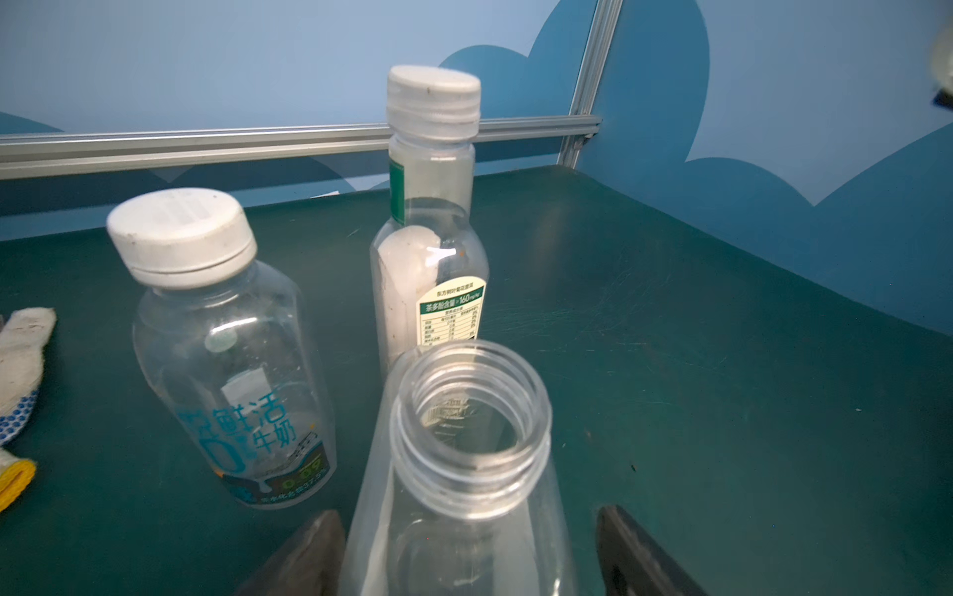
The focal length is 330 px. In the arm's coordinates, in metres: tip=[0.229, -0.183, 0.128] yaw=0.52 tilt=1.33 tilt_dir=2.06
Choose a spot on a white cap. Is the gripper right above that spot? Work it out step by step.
White cap: at (180, 232)
Spot straight below the gripper: below the image
Offset right in the image ≈ -0.098 m
Offset up in the image ≈ 0.061 m
Image right, in the arm's axes = (cos(yaw), sin(yaw)) = (cos(0.52), sin(0.52)) = (0.868, 0.497)
Image up, in the arm's axes = (-sin(yaw), cos(yaw)) = (-0.497, 0.868)
Move = offset right · image right + offset up · image up = -0.098 · (0.868, 0.497) + 0.061 · (-0.497, 0.868) = (-0.115, 0.004) m
Target = tip + move = (0.229, -0.183) + (-0.115, 0.004) = (0.114, -0.179) m
Length of the move = √((-0.115)² + 0.004²) = 0.115 m
Lined up (within 0.02 m)? 0.115 ≥ 0.02, so no
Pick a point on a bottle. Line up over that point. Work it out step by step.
Bottle: at (226, 354)
Spot straight below the gripper: below the image
Offset right in the image ≈ -0.092 m
Offset up in the image ≈ 0.049 m
Image right, in the arm's axes = (cos(yaw), sin(yaw)) = (cos(0.52), sin(0.52)) = (0.868, 0.497)
Image up, in the arm's axes = (-sin(yaw), cos(yaw)) = (-0.497, 0.868)
Move = offset right · image right + offset up · image up = -0.092 · (0.868, 0.497) + 0.049 · (-0.497, 0.868) = (-0.104, -0.003) m
Target = tip + move = (0.229, -0.183) + (-0.104, -0.003) = (0.125, -0.186) m
Length of the move = √((-0.104)² + (-0.003)²) = 0.104 m
Lined up already (within 0.02 m)? 0.104 ≥ 0.02, so no
